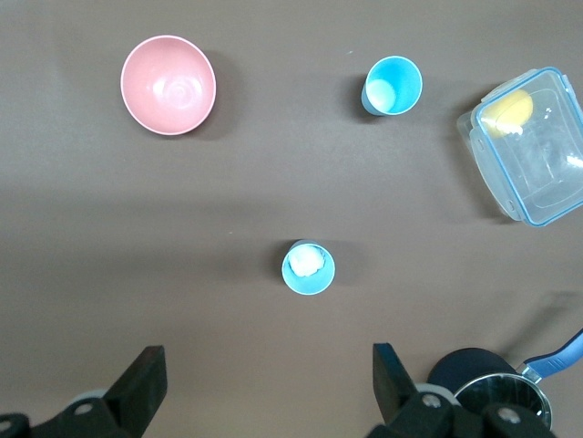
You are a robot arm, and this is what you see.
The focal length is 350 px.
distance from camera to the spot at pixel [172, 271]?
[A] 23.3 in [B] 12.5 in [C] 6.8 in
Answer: A
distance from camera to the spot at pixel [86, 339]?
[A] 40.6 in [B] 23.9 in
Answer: B
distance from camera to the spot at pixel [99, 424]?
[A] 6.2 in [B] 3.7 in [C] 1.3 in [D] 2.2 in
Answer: B
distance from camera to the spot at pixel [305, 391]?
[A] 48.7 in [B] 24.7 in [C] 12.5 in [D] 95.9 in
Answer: B
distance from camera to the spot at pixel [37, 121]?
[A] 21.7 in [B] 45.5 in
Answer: A
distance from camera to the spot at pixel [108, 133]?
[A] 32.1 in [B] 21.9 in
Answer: B
